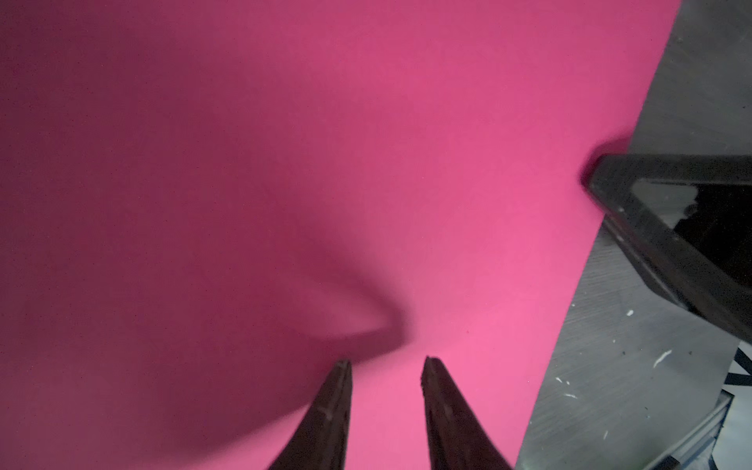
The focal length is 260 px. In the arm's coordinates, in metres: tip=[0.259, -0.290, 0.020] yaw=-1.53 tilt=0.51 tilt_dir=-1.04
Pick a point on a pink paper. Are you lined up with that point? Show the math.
Pink paper: pixel (291, 190)
Spot straight below the gripper: (377, 368)
Gap right in the picture ≈ -0.025 m
Gap up in the picture ≈ 0.064 m
Picture right, in the arm's axes = (cos(yaw), sin(yaw)) = (cos(-1.53), sin(-1.53)) = (0.041, -0.999)
Picture up, in the arm's axes = (-sin(yaw), cos(yaw)) = (0.999, 0.041)
Move = gap right * picture right + gap up * picture up = -0.025 * (0.041, -0.999) + 0.064 * (0.999, 0.041) = (0.063, 0.028) m
New position = tip + move = (0.259, -0.290) + (0.063, 0.028) = (0.322, -0.262) m
Length of the move = sqrt(0.063^2 + 0.028^2) = 0.069 m
Lined up (within 0.02 m)? 0.069 >= 0.02, so no
